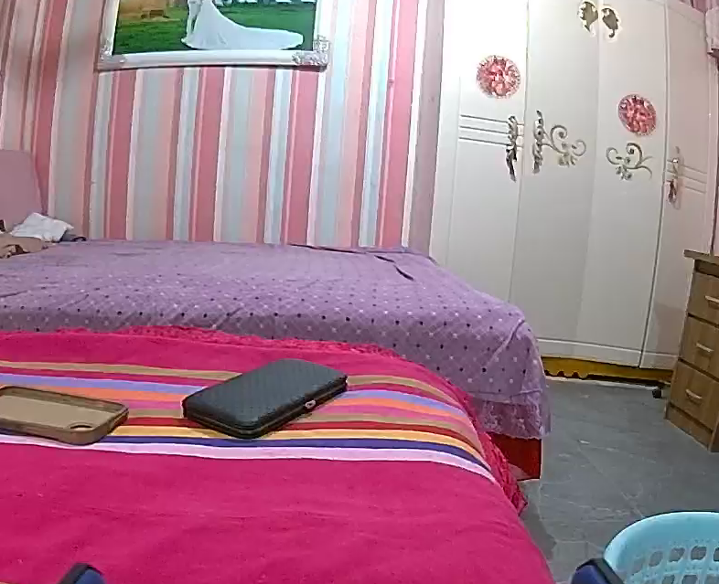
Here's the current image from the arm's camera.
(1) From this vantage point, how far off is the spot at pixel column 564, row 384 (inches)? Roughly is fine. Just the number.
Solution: 101
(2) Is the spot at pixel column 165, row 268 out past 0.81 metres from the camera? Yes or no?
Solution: yes
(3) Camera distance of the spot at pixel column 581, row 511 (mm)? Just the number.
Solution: 1333
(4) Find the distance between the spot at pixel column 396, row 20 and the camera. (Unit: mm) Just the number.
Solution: 3009
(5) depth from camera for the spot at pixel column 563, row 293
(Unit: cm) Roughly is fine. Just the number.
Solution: 264
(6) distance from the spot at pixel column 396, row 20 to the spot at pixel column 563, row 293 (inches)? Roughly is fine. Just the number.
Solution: 71
